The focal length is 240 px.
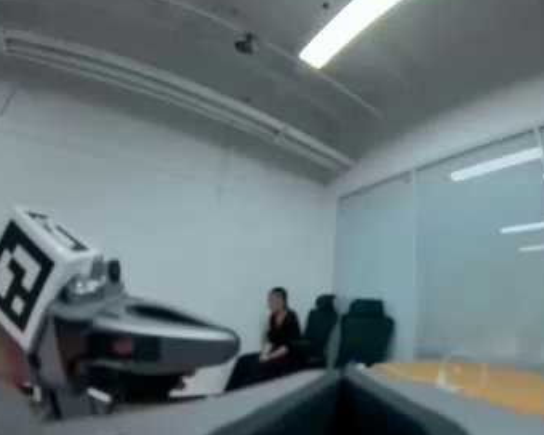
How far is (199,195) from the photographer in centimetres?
241.4

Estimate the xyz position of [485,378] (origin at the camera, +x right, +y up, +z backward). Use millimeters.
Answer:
(1043, -811, -732)

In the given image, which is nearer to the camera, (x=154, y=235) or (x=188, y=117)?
(x=154, y=235)

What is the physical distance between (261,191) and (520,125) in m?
2.427

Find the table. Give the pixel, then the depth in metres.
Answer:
[488,384], 0.651 metres

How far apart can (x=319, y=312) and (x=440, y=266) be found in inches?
53.18

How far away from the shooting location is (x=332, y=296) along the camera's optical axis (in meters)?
2.322

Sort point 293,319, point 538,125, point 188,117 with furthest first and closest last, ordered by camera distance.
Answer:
1. point 188,117
2. point 293,319
3. point 538,125

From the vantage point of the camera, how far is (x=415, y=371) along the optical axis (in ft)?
3.209

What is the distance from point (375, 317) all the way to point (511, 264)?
115.5cm

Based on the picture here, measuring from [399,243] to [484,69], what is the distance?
1750mm

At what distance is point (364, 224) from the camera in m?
2.324

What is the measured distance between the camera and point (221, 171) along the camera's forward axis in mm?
2562

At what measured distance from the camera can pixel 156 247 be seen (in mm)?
2142

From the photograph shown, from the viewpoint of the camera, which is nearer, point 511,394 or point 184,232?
point 511,394

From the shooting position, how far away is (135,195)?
85.66 inches

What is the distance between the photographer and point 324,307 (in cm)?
233.5

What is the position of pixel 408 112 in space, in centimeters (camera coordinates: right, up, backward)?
(131.5, 112.1, -212.8)
